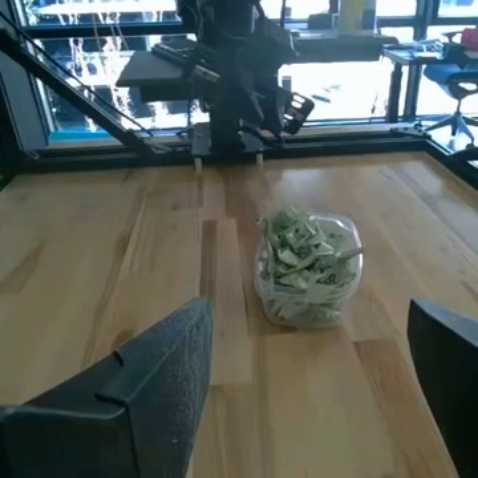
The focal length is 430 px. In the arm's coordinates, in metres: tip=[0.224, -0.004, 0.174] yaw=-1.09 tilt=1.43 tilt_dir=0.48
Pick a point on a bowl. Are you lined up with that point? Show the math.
Bowl: at (308, 271)
Spot straight below the gripper: below the image
Gap right in the image: about 0.015 m
Gap up in the image: about 0.247 m
Image right, in the arm's axes = (cos(yaw), sin(yaw)) = (cos(-1.09), sin(-1.09)) = (0.462, -0.887)
Image up, in the arm's axes = (-sin(yaw), cos(yaw)) = (0.887, 0.462)
Move = gap right * image right + gap up * image up = 0.015 * (0.462, -0.887) + 0.247 * (0.887, 0.462) = (0.226, 0.101) m
New position = tip + move = (0.224, -0.004) + (0.226, 0.101) = (0.450, 0.097) m
Length of the move = sqrt(0.226^2 + 0.101^2) = 0.248 m
Lined up (within 0.02 m)? 0.248 >= 0.02, so no
